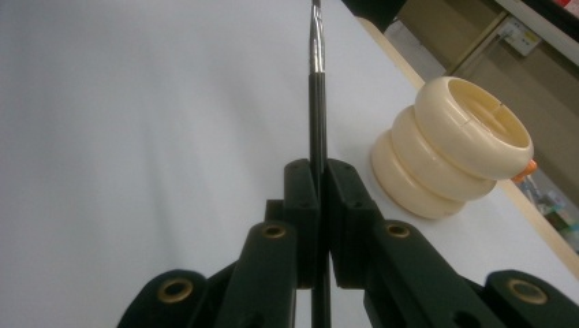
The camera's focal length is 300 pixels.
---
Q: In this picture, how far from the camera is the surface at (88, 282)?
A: Roughly 149 millimetres.
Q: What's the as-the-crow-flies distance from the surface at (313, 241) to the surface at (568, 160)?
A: They're about 1503 millimetres apart.
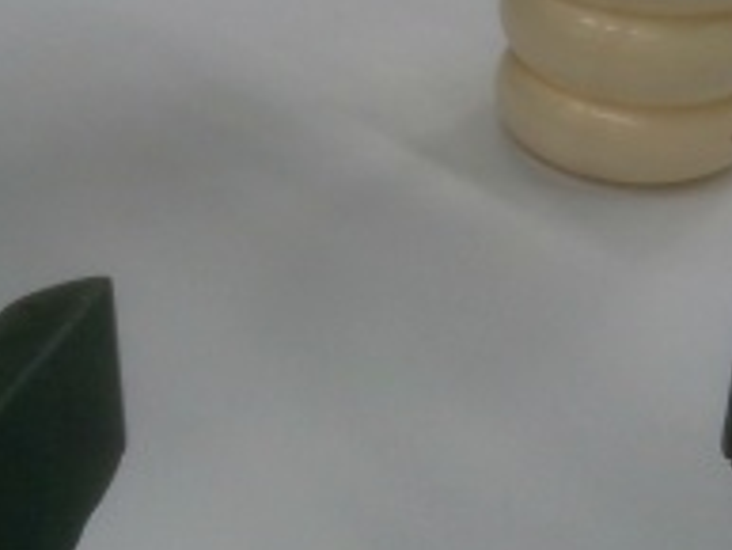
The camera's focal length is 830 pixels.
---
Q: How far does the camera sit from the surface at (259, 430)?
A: Roughly 226 millimetres.
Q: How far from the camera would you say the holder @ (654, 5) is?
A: The depth is 247 millimetres.
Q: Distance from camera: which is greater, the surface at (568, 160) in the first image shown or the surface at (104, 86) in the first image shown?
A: It would be the surface at (568, 160) in the first image shown.
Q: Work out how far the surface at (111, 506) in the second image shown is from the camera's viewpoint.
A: Estimated at 209 millimetres.
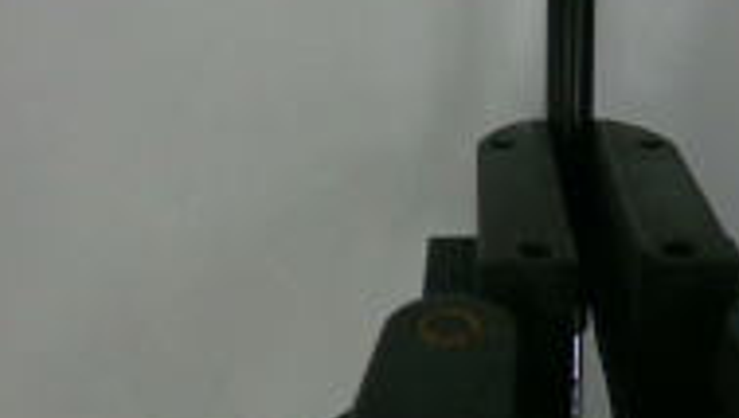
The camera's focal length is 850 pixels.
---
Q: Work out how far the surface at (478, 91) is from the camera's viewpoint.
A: It's about 116 millimetres away.
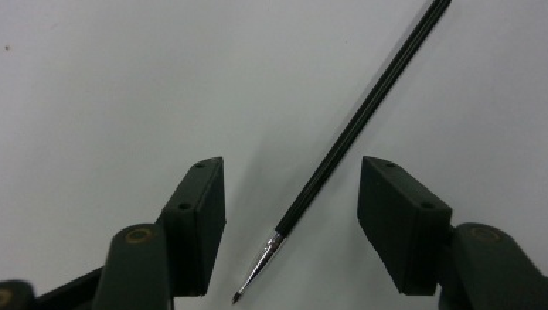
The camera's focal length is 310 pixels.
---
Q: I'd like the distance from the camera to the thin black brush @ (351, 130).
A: 121 millimetres from the camera.
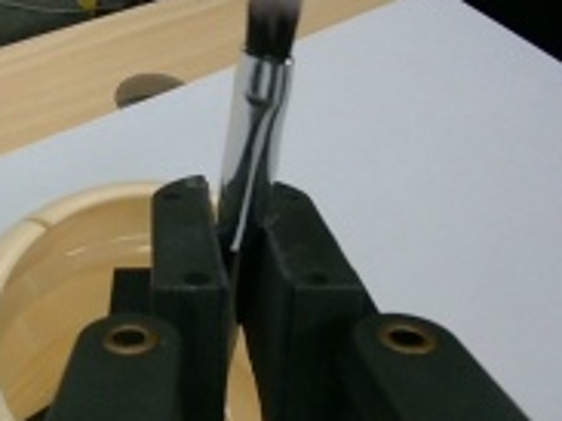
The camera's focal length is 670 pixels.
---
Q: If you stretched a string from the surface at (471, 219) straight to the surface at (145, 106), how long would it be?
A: approx 172 millimetres
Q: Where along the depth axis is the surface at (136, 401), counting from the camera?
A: I'd estimate 62 millimetres.
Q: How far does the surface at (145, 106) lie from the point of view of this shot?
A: The camera is 341 millimetres from the surface at (145, 106).
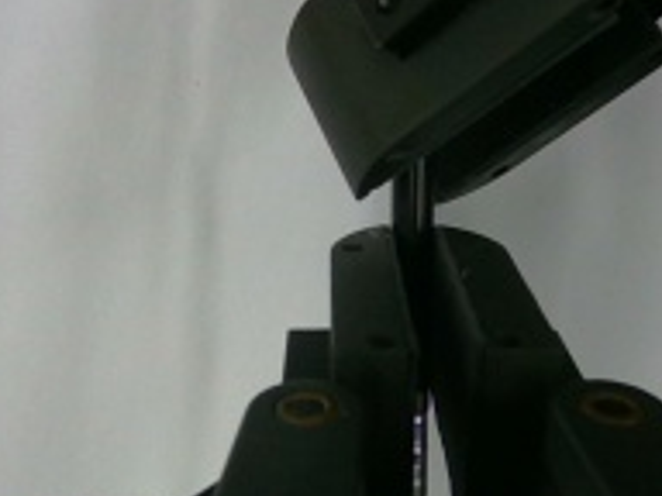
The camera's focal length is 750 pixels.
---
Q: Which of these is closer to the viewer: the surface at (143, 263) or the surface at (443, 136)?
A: Going with the surface at (443, 136).
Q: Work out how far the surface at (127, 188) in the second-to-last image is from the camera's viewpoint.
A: Somewhere near 167 millimetres.
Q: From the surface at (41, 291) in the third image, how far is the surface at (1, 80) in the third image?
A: Estimated: 30 millimetres.
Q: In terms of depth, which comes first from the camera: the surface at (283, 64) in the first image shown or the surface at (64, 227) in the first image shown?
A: The surface at (64, 227) in the first image shown is closer.
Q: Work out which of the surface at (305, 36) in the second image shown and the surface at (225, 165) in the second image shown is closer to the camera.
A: Going with the surface at (225, 165) in the second image shown.
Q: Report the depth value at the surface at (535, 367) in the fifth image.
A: I'd say 296 millimetres.
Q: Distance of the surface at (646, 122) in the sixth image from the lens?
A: The depth is 178 millimetres.
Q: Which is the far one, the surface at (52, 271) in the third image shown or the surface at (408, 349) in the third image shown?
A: The surface at (52, 271) in the third image shown is the more distant one.
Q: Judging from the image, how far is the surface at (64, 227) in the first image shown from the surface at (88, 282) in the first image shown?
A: approx 34 millimetres
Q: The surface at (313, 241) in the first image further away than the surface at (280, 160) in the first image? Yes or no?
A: no
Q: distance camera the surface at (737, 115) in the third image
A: Approximately 113 millimetres.
